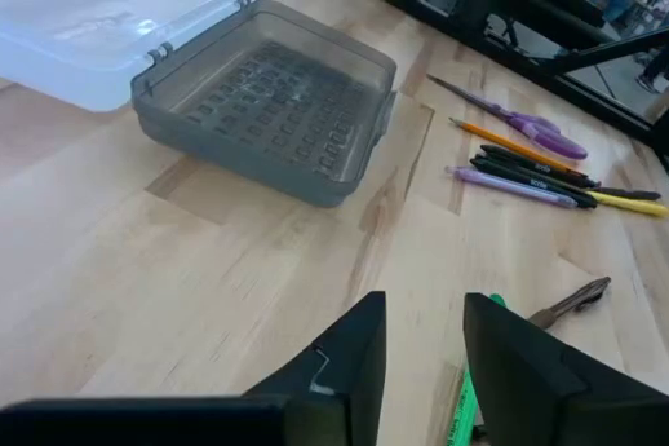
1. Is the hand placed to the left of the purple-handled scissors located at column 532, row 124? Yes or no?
Yes.
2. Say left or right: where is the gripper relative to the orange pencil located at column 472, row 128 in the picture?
Left.
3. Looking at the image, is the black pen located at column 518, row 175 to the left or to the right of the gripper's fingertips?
Right.
